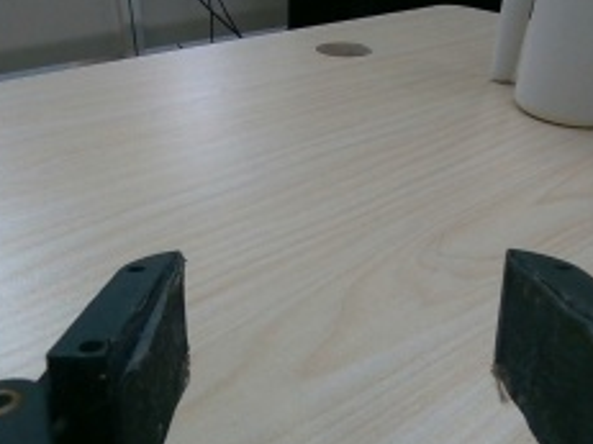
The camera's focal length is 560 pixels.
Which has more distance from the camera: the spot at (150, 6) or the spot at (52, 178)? spot at (150, 6)
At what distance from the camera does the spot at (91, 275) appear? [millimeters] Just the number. 208
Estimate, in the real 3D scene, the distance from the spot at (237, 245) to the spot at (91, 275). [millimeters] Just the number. 57
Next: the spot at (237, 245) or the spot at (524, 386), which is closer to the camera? spot at (524, 386)
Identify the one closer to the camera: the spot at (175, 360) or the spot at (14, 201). spot at (175, 360)
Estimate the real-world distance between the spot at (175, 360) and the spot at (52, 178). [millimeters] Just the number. 211
